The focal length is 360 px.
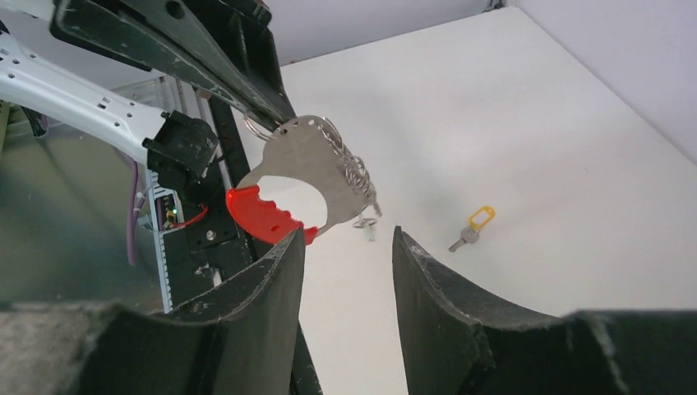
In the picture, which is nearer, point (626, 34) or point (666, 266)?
point (666, 266)

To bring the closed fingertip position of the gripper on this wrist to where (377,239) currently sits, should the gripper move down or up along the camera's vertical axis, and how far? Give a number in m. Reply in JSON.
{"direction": "down", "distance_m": 0.046}

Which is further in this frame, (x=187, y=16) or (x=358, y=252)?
(x=358, y=252)

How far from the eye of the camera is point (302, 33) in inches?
29.78

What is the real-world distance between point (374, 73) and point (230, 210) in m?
0.574

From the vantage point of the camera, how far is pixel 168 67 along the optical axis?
0.189 m

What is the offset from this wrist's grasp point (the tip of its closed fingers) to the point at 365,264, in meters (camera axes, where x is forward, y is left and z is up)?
(0.363, -0.021, -0.079)

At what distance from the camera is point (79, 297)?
1.585ft

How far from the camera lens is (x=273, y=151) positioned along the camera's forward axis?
20.5 cm

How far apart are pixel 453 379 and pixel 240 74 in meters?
0.179

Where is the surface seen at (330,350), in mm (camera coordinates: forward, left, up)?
(454, 28, -196)

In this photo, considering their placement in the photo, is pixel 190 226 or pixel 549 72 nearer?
pixel 190 226

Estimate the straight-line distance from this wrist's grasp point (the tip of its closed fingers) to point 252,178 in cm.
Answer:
9.0

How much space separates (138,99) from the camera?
2.237ft

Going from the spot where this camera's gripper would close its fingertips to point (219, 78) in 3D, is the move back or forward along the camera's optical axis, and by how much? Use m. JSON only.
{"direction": "forward", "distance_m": 0.042}

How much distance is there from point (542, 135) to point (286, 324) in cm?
65.9

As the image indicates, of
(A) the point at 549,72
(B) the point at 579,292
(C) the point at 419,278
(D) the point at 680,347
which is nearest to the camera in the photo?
(D) the point at 680,347

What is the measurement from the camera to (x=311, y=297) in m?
0.490

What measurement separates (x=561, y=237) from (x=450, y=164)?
20.2 centimetres

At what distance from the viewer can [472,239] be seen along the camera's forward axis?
1.732ft

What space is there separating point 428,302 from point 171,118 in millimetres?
461

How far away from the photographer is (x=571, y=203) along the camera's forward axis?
1.840 feet

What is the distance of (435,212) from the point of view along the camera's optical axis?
0.554m

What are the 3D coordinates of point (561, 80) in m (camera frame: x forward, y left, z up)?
(0.704, -0.422, 0.235)

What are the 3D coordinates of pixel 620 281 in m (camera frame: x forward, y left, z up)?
(0.496, -0.380, -0.118)

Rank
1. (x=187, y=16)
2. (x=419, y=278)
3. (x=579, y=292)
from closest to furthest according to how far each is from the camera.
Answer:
(x=419, y=278), (x=187, y=16), (x=579, y=292)

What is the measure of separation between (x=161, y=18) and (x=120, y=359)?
193 millimetres
